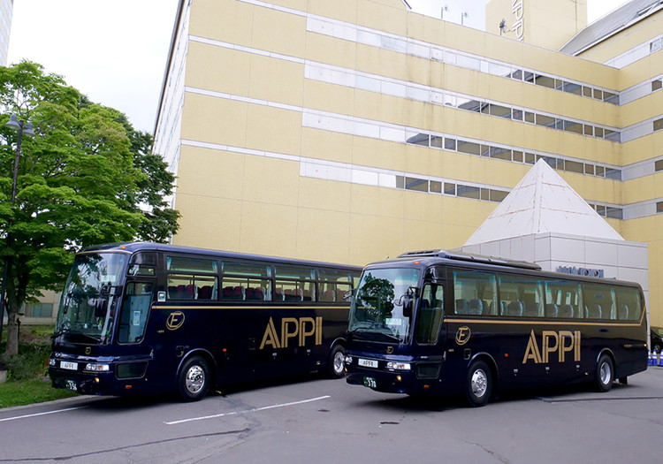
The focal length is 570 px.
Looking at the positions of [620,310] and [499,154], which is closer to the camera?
[620,310]

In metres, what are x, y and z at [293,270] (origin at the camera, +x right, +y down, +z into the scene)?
(-1.02, 1.05, 15.31)

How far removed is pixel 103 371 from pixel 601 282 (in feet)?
42.6

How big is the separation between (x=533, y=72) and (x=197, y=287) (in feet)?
105

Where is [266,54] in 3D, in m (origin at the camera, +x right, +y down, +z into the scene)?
(-3.41, -9.31, 29.69)

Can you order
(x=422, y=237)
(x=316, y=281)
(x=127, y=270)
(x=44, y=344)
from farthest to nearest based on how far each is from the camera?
(x=422, y=237), (x=44, y=344), (x=316, y=281), (x=127, y=270)

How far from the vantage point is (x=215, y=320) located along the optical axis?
42.7 ft

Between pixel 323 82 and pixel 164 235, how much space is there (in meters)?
12.2

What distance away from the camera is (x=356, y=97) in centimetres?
3186

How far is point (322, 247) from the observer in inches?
1187

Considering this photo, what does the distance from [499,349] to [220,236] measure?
58.0ft

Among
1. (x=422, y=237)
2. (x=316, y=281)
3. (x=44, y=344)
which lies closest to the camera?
(x=316, y=281)

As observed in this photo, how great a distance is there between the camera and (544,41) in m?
48.9

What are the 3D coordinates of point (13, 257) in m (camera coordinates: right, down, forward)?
(-9.67, 0.78, 17.23)

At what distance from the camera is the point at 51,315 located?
45.0 m

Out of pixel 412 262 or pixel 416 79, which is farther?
pixel 416 79

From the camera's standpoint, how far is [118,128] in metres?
18.4

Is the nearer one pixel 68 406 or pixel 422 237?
pixel 68 406

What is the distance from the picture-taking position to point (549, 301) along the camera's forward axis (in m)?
14.3

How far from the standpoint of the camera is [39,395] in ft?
42.3

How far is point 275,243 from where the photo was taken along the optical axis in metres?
29.0

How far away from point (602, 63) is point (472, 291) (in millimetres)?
36908

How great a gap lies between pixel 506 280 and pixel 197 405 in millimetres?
7454
